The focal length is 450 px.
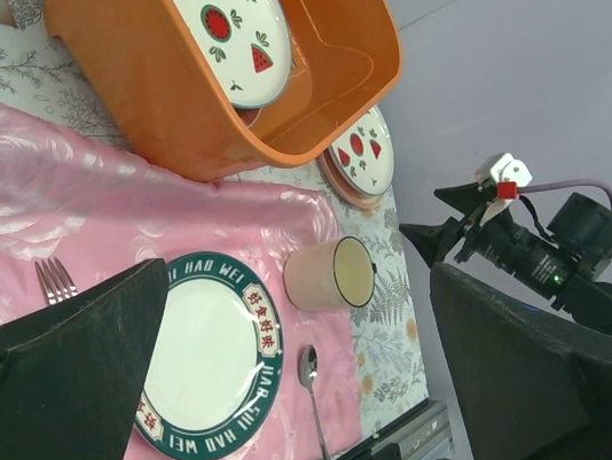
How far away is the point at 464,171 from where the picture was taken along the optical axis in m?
0.828

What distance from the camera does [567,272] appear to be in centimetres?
50.1

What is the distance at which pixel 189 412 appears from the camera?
0.433 metres

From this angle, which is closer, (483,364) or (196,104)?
(483,364)

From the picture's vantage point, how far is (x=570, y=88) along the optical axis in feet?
2.372

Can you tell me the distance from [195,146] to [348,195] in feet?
1.263

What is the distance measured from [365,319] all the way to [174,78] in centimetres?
49.4

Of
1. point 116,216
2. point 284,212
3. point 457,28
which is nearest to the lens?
point 116,216

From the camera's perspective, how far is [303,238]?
61.6 cm

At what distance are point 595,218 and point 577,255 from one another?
1.75 inches

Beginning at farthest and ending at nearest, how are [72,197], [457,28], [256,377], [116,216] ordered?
[457,28] → [256,377] → [116,216] → [72,197]

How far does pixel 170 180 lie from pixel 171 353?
0.541ft

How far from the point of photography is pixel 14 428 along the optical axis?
0.238 ft

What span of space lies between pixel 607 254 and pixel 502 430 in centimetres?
49.0

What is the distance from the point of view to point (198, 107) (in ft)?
1.108

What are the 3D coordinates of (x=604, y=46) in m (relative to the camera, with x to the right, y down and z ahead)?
(0.470, -0.288, 0.695)

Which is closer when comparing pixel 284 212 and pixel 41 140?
pixel 41 140

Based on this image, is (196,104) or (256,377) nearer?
(196,104)

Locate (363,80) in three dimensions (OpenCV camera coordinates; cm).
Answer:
(7.9, -20.3, 60.6)

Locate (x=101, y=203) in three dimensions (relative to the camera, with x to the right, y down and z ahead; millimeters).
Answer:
(-181, -23, 394)

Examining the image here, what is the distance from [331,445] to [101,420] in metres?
0.546

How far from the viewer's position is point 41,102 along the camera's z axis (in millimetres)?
386

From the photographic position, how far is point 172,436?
40.8 cm
